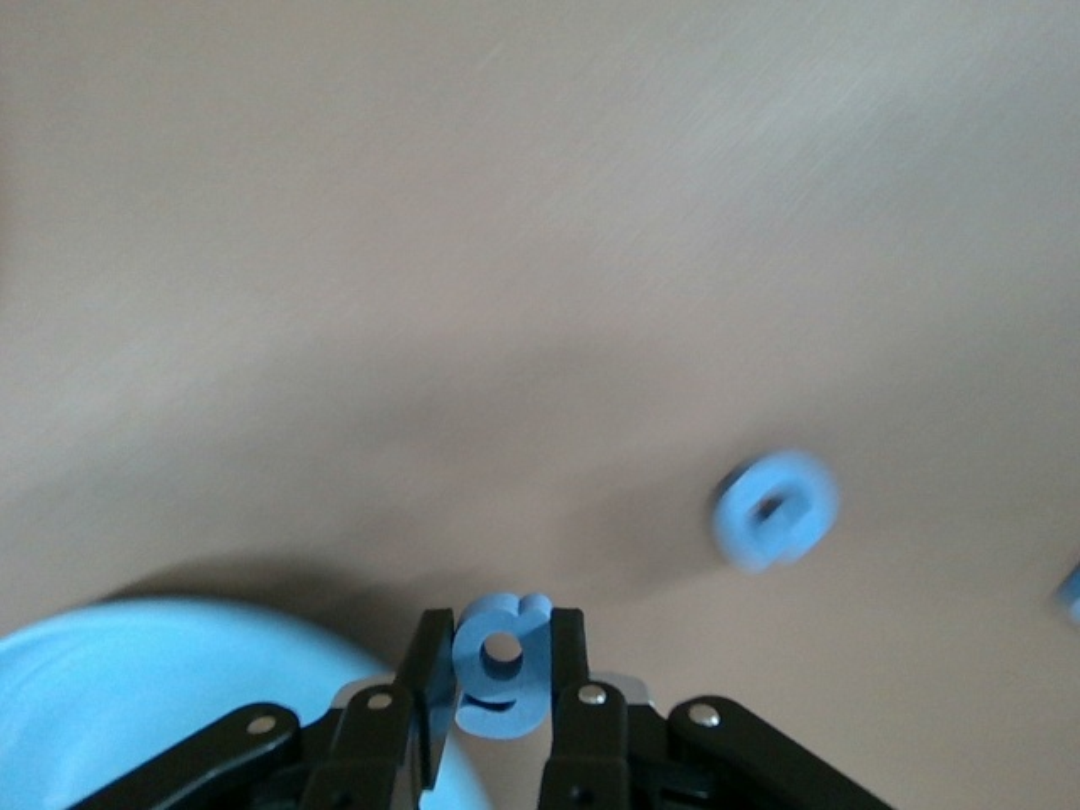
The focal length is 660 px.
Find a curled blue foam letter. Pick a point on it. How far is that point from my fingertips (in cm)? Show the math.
Where the fingertips would meet: at (500, 645), depth ≈ 16.4 cm
Curled blue foam letter: at (503, 704), depth ≈ 15.0 cm
Forward = object depth - fingertip depth = 15.0 - 16.4 = -1.4 cm
Right of the fingertips ≈ 0.2 cm
Down from the fingertips ≈ 0.9 cm
Straight-line distance = √(forward² + right² + down²) = √((-1.4)² + 0.2² + 0.9²) = 1.7 cm
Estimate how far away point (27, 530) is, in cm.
20.9
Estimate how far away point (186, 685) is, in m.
0.21
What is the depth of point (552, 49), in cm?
17.9
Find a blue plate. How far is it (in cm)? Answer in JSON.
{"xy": [110, 682], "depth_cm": 20.9}
